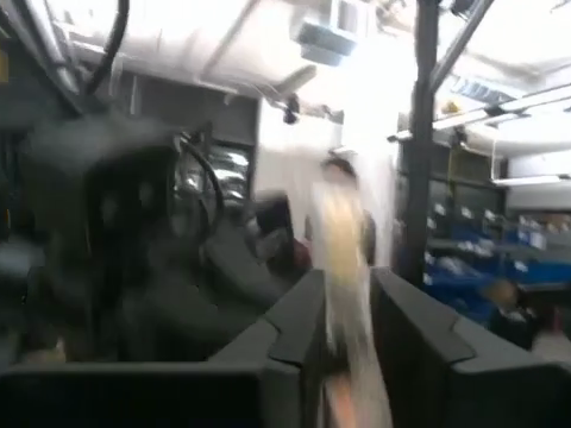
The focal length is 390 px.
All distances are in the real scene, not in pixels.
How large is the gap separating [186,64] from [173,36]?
24.54 inches

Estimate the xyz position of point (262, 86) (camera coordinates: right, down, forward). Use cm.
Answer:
(-28.2, -161.9, 492.5)

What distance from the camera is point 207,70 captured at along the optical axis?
4577 mm

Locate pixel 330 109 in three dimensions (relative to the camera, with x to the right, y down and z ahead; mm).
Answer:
(617, -1417, 5230)

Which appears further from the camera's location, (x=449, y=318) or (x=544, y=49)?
(x=544, y=49)

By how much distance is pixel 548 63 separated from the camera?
10.997 ft

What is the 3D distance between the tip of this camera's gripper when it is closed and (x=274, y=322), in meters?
0.04

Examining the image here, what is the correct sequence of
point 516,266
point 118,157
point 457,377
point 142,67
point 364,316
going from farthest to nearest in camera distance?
1. point 516,266
2. point 142,67
3. point 118,157
4. point 364,316
5. point 457,377

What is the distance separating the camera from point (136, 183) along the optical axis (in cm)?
17.8

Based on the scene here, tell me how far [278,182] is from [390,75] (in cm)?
223.0

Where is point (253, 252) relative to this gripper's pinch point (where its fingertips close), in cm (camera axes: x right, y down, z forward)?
(-3.3, -0.2, 7.8)

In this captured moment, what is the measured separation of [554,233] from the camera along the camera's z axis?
18.114ft

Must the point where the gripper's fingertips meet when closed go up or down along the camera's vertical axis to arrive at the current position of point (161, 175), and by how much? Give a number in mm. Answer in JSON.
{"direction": "up", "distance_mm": 38}

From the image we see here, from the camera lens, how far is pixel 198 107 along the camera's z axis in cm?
510.9

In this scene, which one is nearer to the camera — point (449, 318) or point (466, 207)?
point (449, 318)

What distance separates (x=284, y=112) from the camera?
5.22 metres

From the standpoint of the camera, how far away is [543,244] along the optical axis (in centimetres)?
554.0

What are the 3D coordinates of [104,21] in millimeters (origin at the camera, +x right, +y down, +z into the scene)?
(-1661, -1771, 3675)

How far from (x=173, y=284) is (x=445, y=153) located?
19.973 ft

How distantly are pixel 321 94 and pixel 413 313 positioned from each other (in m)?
5.07

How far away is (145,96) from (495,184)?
16.769 ft

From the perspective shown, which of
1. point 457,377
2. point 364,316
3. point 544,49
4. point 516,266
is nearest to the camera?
point 457,377

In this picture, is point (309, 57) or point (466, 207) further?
point (466, 207)

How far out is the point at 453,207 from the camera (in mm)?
5521

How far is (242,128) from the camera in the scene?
5221 mm

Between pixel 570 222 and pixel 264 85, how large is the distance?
4.94 meters

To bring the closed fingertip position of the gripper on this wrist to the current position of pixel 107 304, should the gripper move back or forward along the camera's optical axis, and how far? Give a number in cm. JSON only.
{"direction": "forward", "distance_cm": 5.9}
